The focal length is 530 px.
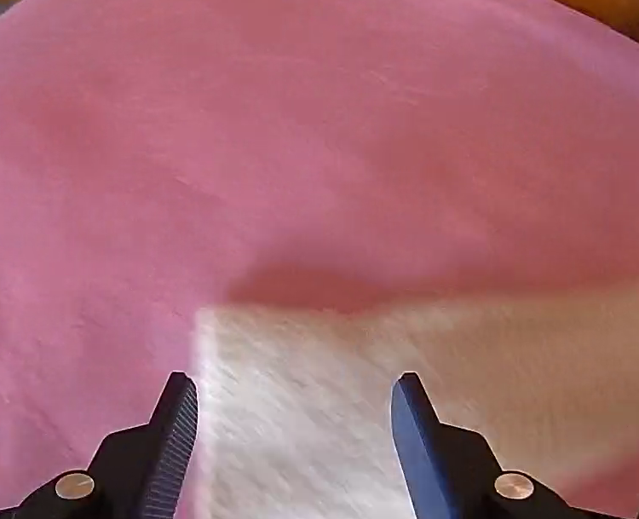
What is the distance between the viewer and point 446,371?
166 mm

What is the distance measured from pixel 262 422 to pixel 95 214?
0.331 feet

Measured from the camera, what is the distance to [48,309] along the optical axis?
165mm

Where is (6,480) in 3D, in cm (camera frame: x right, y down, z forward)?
(-9.5, 6.9, 13.0)

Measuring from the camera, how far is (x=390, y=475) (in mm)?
146

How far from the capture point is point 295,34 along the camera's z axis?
25.9 cm

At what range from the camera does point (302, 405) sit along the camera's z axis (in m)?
0.156

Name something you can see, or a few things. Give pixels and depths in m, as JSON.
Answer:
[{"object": "cream sweater", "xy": [313, 440], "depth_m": 0.151}, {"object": "pink bed", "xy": [126, 167], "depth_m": 0.199}]

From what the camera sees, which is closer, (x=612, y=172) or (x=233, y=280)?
(x=233, y=280)

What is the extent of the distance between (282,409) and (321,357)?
21 millimetres

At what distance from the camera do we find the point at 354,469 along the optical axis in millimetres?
147

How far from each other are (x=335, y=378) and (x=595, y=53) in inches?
11.02

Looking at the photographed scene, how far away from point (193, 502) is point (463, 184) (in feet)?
0.523

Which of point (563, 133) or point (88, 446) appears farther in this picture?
point (563, 133)

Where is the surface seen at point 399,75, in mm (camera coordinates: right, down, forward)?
(40, -92, 249)

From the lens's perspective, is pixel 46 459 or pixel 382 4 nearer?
pixel 46 459

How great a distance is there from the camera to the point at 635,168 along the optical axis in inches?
9.28

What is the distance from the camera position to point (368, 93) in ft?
0.783
